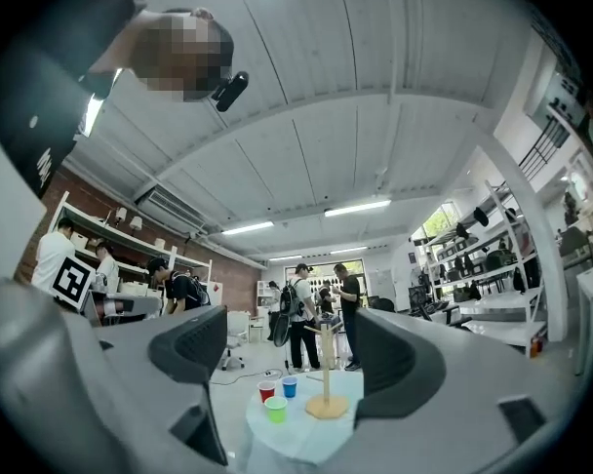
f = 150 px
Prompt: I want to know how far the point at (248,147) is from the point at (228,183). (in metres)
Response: ~0.859 metres

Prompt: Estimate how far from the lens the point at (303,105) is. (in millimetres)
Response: The depth is 1182 millimetres.

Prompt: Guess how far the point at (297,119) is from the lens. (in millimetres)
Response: It's roughly 1457 millimetres from the lens.

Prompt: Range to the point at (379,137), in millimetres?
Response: Depth: 1629 millimetres.

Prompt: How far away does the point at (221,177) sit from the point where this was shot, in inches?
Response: Maybe 87.3 inches.

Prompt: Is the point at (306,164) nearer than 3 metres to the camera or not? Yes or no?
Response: yes

